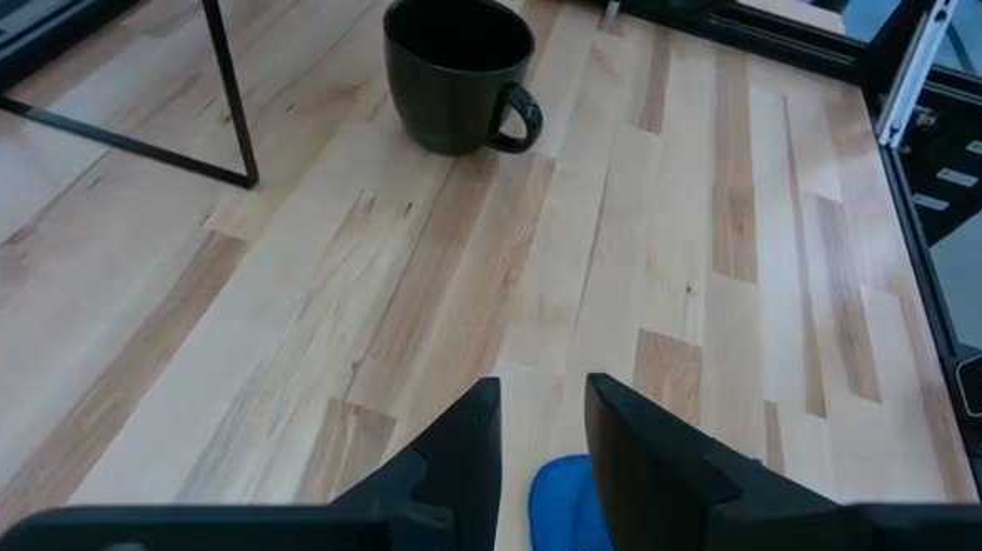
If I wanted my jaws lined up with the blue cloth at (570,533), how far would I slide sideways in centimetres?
right by 3.0

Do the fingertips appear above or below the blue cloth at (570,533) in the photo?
above

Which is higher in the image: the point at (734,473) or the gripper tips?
the gripper tips

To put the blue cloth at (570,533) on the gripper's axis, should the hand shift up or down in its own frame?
down

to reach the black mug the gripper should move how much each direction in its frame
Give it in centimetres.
left by 3.8, up by 10.9, forward by 38.9

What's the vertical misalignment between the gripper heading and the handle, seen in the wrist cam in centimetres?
up by 6.3

